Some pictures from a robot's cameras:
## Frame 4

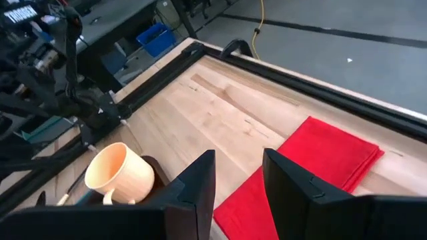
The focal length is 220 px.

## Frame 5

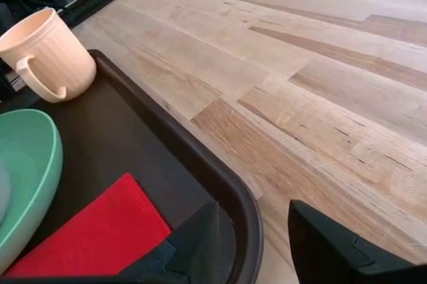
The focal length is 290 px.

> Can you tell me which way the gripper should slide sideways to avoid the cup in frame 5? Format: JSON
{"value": "right"}
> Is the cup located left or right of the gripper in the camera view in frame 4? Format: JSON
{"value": "left"}
